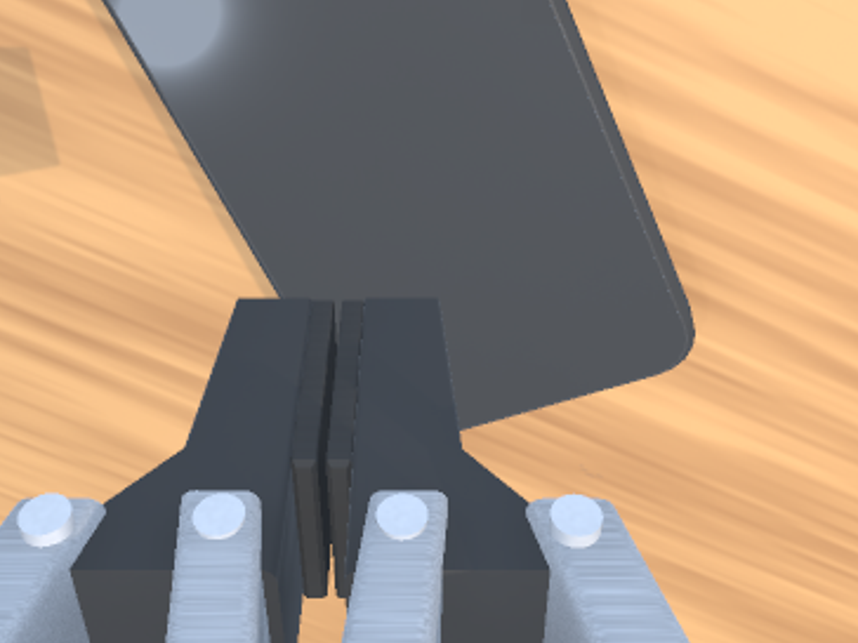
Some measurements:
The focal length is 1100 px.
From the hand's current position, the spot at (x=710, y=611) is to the right.
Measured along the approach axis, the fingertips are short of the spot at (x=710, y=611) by 61 millimeters.
